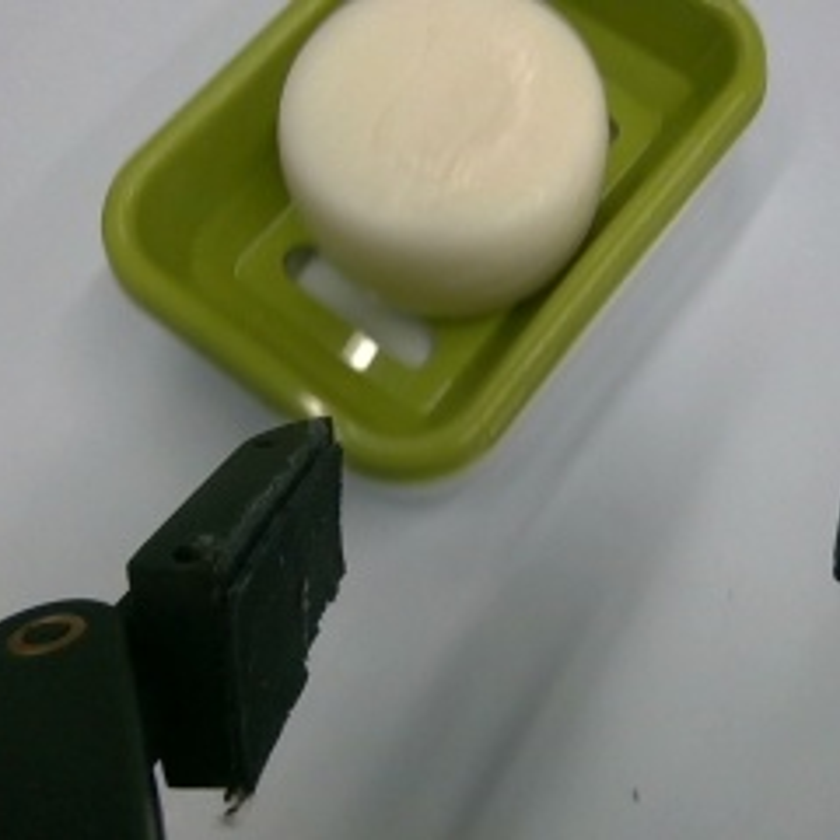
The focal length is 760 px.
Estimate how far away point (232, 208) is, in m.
0.172
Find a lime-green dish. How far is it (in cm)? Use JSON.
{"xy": [201, 229], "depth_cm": 16.8}
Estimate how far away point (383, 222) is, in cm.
14.2
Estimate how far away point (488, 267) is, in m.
0.146
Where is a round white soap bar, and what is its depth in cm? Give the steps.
Location: (446, 103)
Edges: (281, 159), (603, 159)
Size in the image = 603 - 281 = 322 px
True size ≈ 6.2 cm
Depth = focal length · true size / size in the image = 760 · 6.2 / 322 = 14.6 cm
